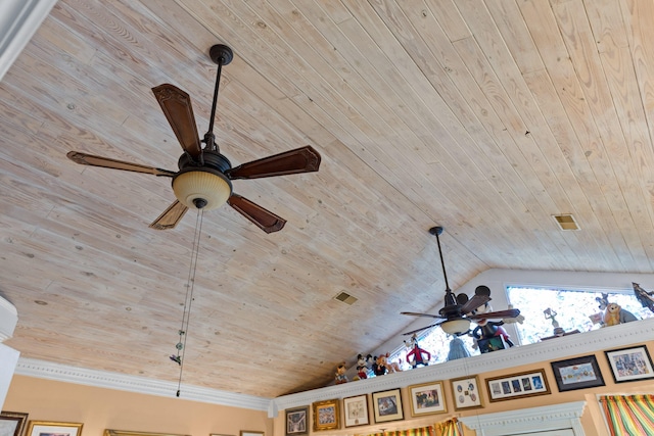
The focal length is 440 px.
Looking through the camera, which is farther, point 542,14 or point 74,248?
point 74,248

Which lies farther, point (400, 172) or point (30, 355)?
point (30, 355)

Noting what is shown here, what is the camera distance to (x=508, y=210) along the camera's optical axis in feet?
11.4

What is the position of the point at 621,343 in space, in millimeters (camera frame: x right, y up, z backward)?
(2670, -1139, -3955)

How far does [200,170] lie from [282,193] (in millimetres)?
1569

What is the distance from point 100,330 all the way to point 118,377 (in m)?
0.91

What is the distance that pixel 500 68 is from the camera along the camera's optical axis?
2107mm

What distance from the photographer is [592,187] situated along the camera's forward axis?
9.44 ft

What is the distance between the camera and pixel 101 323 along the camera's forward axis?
409cm

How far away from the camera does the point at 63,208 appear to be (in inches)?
122

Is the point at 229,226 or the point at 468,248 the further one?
the point at 468,248

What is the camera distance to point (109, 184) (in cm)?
306

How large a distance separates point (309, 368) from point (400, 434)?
144cm

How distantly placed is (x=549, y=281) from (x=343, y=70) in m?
3.67

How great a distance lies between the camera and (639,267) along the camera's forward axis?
4.13 meters

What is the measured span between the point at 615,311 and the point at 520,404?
1.26m

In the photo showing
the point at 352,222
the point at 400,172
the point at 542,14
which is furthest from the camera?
the point at 352,222

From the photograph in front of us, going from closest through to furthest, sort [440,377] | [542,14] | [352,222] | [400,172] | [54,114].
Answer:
1. [542,14]
2. [54,114]
3. [400,172]
4. [352,222]
5. [440,377]

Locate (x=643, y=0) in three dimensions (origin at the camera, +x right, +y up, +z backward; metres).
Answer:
(1.18, 0.81, -1.63)

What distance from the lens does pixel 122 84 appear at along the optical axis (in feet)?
8.34

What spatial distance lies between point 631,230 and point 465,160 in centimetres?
156

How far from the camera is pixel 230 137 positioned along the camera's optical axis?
116 inches

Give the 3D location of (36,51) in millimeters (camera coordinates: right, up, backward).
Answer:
(-1551, 889, -2330)
